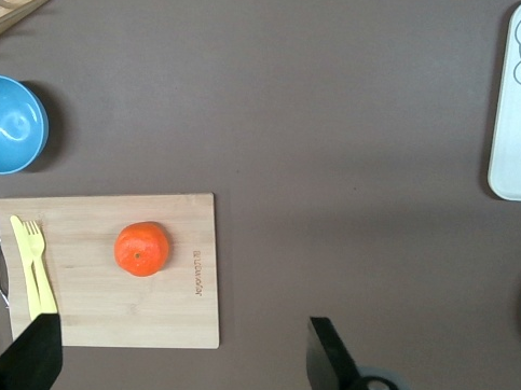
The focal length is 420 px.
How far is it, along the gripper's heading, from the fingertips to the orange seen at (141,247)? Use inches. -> 15.4 in
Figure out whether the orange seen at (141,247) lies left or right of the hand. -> Left
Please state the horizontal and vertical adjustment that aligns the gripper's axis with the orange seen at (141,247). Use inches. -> Left by 3.3 in; down by 2.3 in
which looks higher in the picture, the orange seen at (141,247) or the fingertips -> The orange seen at (141,247)
